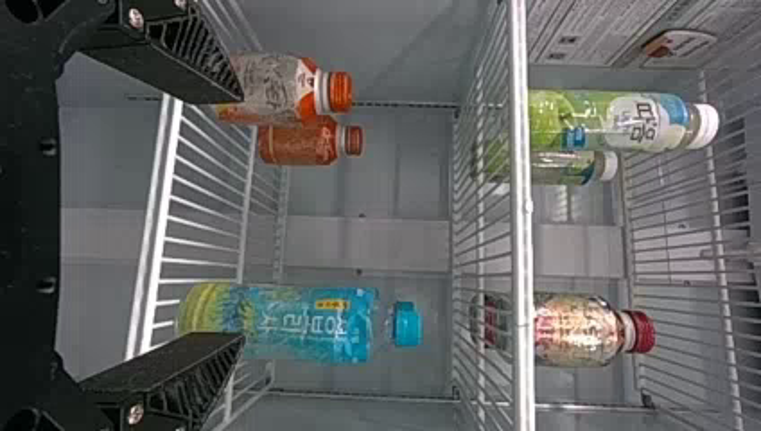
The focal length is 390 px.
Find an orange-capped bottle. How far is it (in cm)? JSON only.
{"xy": [307, 146], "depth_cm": 48.4}
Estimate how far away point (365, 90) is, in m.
0.613
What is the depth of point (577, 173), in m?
0.488
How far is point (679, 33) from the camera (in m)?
0.438
